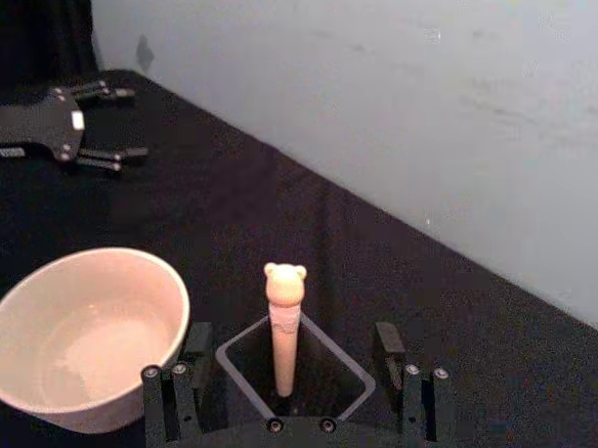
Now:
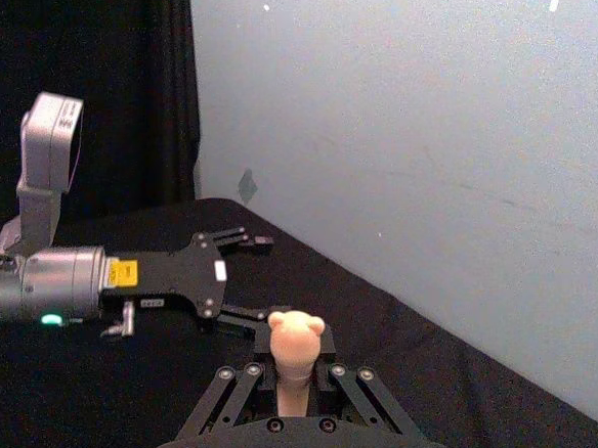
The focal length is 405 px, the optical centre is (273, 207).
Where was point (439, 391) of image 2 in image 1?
[297, 218]
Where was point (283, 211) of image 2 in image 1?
[179, 77]
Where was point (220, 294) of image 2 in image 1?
[77, 140]
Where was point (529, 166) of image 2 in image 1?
[373, 10]
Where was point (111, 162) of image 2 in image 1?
out of view
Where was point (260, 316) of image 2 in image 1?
[117, 158]
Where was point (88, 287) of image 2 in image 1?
out of view
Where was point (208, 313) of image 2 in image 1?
[65, 157]
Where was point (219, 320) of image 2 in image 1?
[79, 163]
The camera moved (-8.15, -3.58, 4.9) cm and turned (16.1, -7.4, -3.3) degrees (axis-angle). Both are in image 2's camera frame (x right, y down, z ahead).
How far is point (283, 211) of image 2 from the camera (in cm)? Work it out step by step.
Same point in image 1: (179, 77)
Lens distortion: small
With the camera's turn undone = (179, 77) rotated by (-16.1, 7.4, 3.3) degrees = (240, 193)
Parallax in x = 240 - 283 = -43 px
Pixels from centre = 240 - 273 = -33 px
Depth = (focal length × move right - pixels from centre × move ahead) / parallax = (405 × (-8.15) - (-33) × 4.9) / (-43) = (-3300.75 - (-161.7)) / (-43) = -3139.05 / (-43) = 73.0 cm
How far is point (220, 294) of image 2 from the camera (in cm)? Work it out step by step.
Same point in image 1: (77, 140)
Lens distortion: small
With the camera's turn undone = (77, 140) rotated by (-16.1, 7.4, 3.3) degrees = (140, 246)
Parallax in x = 140 - 220 = -80 px
Pixels from centre = 140 - 273 = -133 px
Depth = (focal length × move right - pixels from centre × move ahead) / parallax = (405 × (-8.15) - (-133) × 4.9) / (-80) = (-3300.75 - (-651.7)) / (-80) = -2649.05 / (-80) = 33.1 cm
